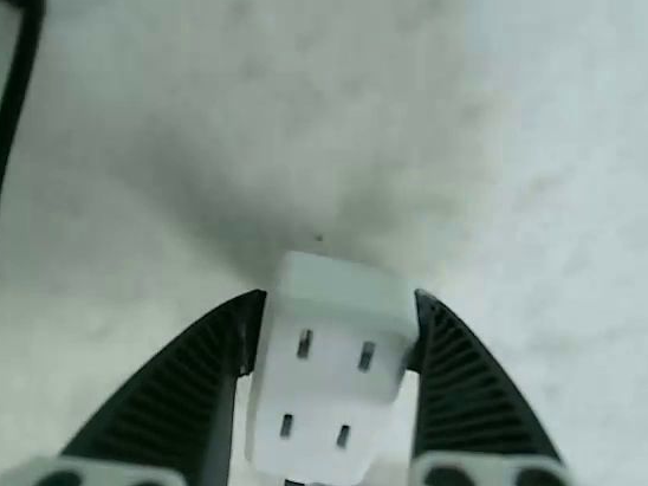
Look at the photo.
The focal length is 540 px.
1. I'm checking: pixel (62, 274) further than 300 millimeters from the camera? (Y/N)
N
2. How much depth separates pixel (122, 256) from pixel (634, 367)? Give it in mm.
approximately 21 millimeters
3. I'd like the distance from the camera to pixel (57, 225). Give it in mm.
approximately 132 millimeters
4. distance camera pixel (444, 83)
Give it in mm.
approximately 129 millimeters
